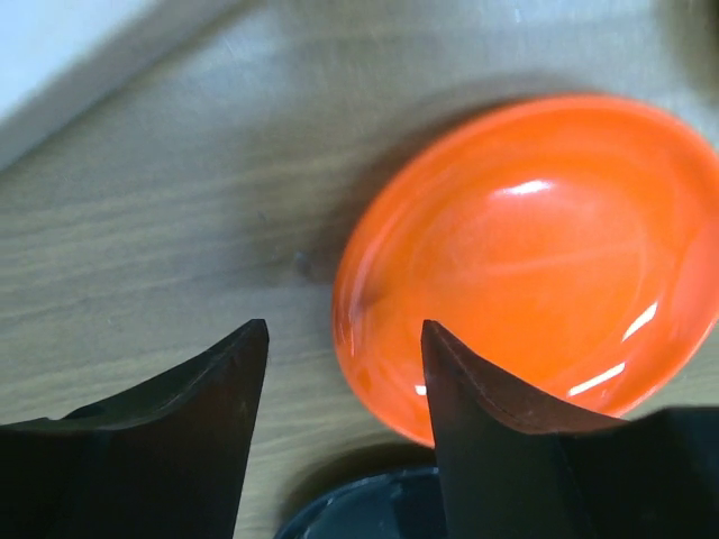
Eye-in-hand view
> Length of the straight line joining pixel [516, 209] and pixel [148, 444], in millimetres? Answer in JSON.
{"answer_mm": 137}
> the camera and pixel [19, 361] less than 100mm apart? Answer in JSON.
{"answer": false}
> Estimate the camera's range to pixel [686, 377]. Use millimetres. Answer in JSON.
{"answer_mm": 211}
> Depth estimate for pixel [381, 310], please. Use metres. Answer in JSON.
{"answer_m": 0.168}
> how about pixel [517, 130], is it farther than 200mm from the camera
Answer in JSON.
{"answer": false}
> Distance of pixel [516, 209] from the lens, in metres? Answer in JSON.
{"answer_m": 0.159}
